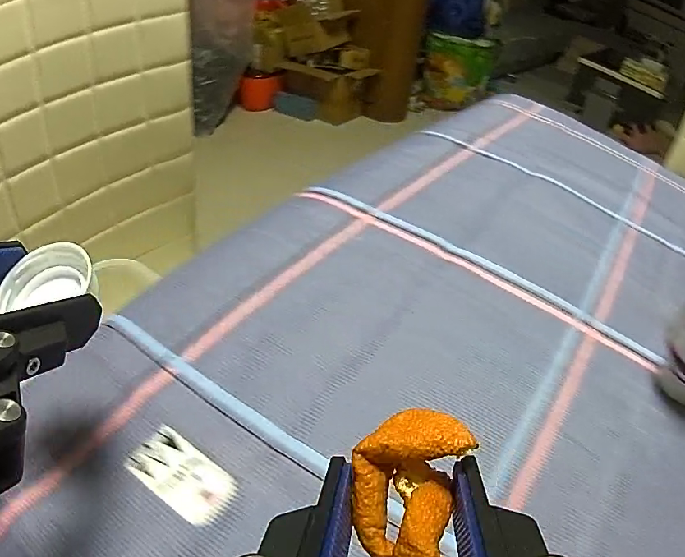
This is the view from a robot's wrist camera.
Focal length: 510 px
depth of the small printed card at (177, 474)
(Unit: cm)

18.6 centimeters

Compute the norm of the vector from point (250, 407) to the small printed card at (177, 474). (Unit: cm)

4.4 centimeters

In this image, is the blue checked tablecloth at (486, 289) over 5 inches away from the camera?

yes

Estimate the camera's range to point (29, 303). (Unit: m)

0.154 meters

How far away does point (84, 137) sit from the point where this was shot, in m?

0.520 meters

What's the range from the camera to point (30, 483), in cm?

17.2 centimeters

